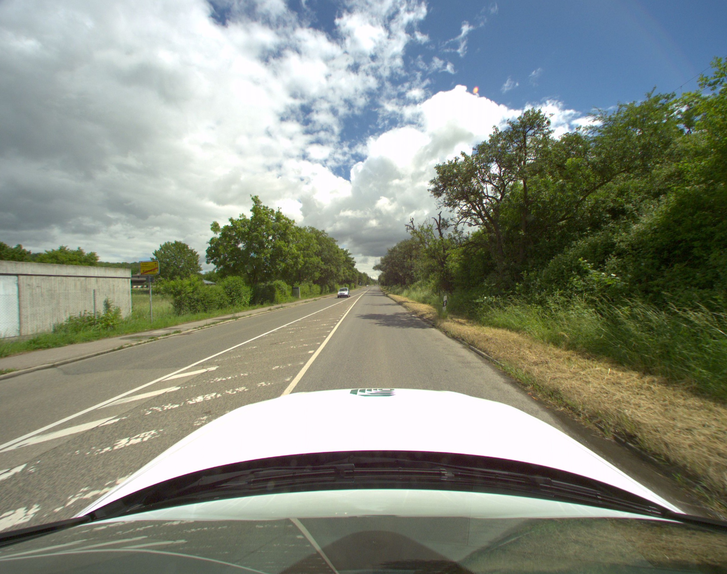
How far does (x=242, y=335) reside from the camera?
924 cm

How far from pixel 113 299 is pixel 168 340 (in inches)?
396

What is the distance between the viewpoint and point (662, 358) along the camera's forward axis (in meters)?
4.29

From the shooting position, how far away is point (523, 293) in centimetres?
1111

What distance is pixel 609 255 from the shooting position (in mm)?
8777

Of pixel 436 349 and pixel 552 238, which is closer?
pixel 436 349

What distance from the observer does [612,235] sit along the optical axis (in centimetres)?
869

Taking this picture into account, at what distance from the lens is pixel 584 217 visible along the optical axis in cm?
1198

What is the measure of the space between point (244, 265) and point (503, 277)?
21604 mm

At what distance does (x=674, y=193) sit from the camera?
20.3 ft

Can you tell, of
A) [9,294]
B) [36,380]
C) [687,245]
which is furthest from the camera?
[9,294]

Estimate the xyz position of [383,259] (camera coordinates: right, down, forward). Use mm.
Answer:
(3051, -5380, 56177)

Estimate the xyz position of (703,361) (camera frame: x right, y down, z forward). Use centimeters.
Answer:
(468, 105, 380)

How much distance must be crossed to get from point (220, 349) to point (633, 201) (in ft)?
49.6

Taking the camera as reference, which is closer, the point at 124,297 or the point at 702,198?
the point at 702,198

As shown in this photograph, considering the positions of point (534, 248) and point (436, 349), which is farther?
point (534, 248)

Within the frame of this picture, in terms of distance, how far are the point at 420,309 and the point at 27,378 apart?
14609mm

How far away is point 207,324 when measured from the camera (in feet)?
41.6

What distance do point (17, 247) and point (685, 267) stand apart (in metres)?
82.3

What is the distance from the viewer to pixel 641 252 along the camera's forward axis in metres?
7.26

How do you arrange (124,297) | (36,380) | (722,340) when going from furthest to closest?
(124,297), (36,380), (722,340)

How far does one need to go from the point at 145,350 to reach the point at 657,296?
13.0 m

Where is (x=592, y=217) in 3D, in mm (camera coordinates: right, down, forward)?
(9082, -2721, 11024)
